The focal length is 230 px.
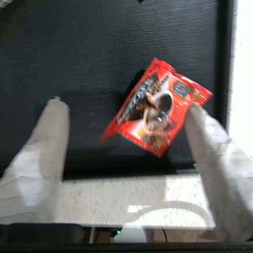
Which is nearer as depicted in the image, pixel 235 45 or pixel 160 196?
pixel 235 45

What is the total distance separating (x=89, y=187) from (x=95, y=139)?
49 millimetres

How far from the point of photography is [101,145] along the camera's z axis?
0.610ft

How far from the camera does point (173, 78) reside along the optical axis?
0.523 ft

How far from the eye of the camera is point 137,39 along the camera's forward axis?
6.08 inches

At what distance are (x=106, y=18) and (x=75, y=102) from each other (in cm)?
6.3

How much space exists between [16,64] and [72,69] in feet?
0.14

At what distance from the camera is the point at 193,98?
0.16 meters

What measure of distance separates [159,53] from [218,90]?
50 millimetres

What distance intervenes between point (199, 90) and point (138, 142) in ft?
0.19

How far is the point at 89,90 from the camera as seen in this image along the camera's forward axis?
0.556 feet

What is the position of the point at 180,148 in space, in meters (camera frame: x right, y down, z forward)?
(0.042, 0.017, 0.182)

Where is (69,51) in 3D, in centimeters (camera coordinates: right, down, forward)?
(-4.1, -5.4, 15.9)

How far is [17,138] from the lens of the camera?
0.19 metres

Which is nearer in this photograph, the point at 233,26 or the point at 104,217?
the point at 233,26

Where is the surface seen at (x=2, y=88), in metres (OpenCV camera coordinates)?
(-0.098, -0.030, 0.170)

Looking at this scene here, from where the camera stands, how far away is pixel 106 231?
219mm

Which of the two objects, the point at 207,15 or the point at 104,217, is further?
the point at 104,217

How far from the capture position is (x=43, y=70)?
0.540 ft

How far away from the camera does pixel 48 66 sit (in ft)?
0.54
